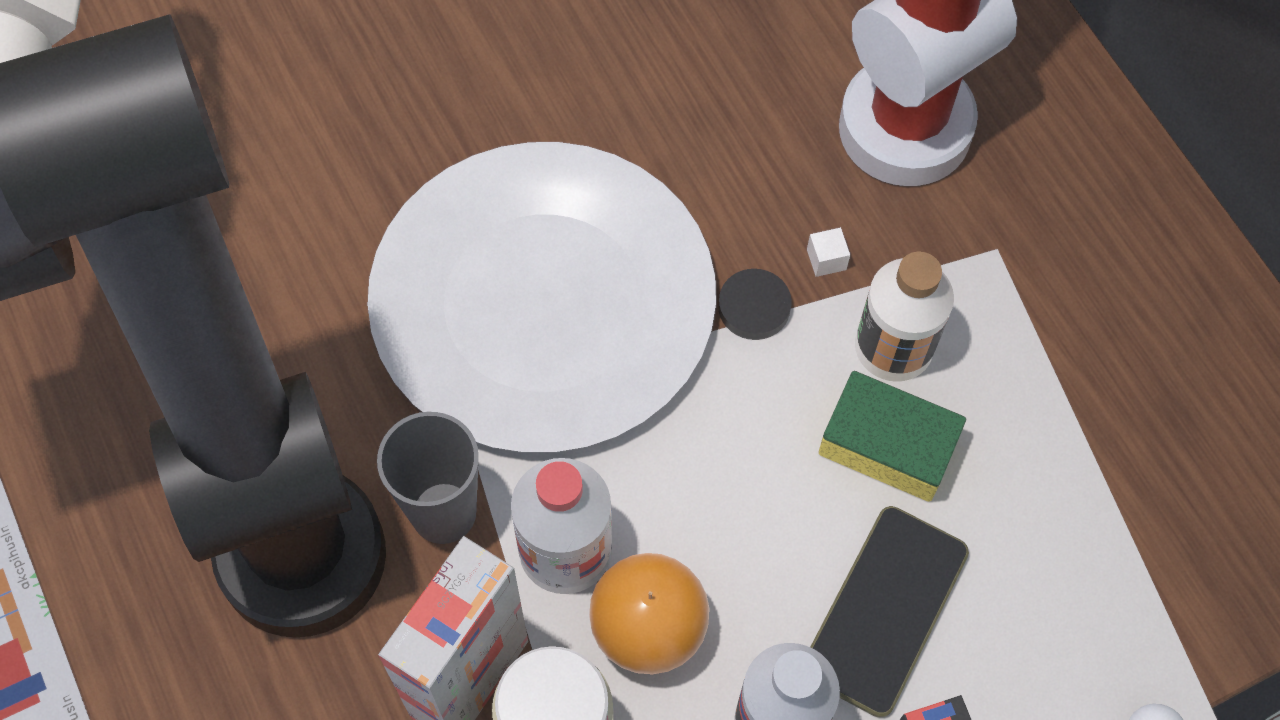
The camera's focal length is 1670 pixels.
From the sponge near x=891, y=436, how far is the plate near x=542, y=296?

28.8 centimeters

Work out how far point x=291, y=714 is from the camera's viewpoint.

115.0 centimeters

How far away does point x=667, y=614 sit from the point where this was shot?

110.6 centimeters

what is distance between point x=586, y=155 and the bottle near x=904, y=317

29.8 centimeters

Determine the distance from point x=195, y=260 to point x=628, y=399.

43.7 centimeters

Distance of the plate near x=542, y=296 from the lens?

128.1 centimeters

